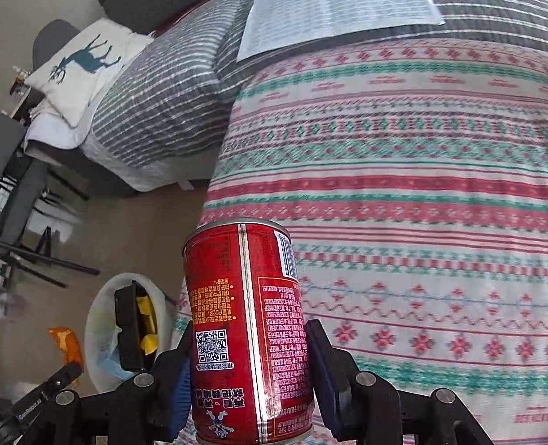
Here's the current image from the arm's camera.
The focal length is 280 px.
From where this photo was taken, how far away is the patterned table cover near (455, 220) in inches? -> 7.0 in.
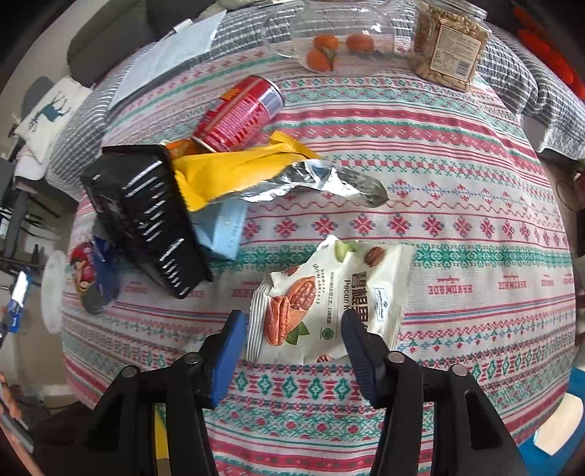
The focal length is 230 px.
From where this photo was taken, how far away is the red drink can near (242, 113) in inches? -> 6.3 in.
